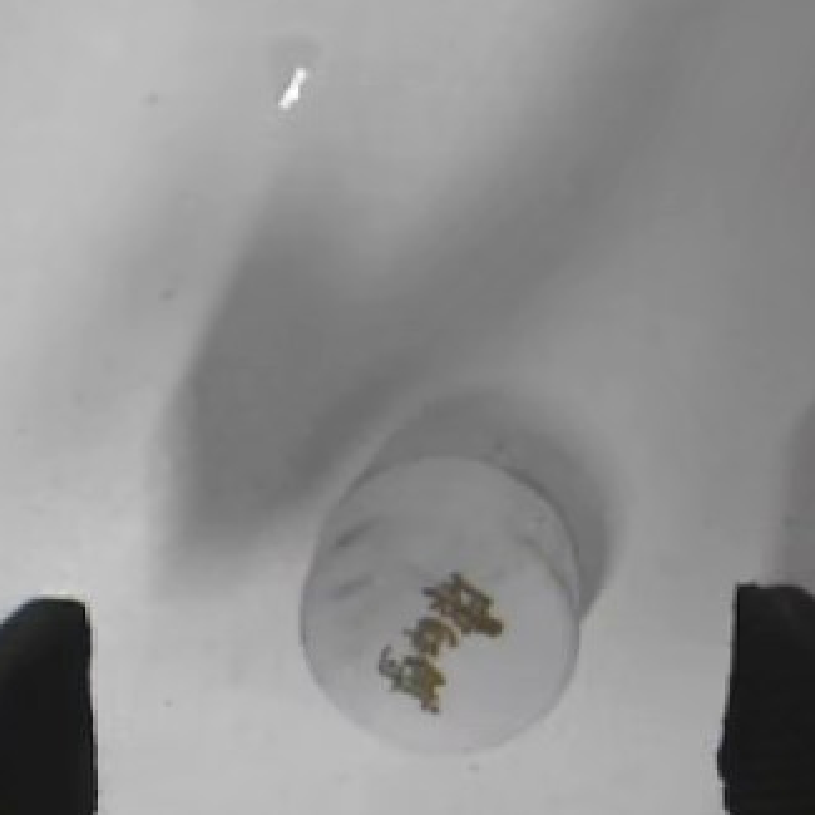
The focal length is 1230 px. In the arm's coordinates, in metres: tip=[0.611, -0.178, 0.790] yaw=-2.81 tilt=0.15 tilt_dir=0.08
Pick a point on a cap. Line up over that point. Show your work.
Cap: at (440, 603)
Where the gripper would land: (419, 654)
Error right in the image ≈ 0.002 m
Error up in the image ≈ 0.007 m
Image right, in the arm's axes = (cos(yaw), sin(yaw)) = (cos(-2.81), sin(-2.81)) = (-0.946, -0.326)
Image up, in the arm's axes = (-sin(yaw), cos(yaw)) = (0.326, -0.946)
Move = error right × image right + error up × image up = 0.002 × (-0.946, -0.326) + 0.007 × (0.326, -0.946) = (0.000, -0.007) m
Goal = tip + move = (0.611, -0.178) + (0.000, -0.007) = (0.611, -0.185) m
Distance to move = √(0.000² + (-0.007)²) = 0.007 m
Already lined up (within 0.02 m)? 0.007 < 0.02, so yes
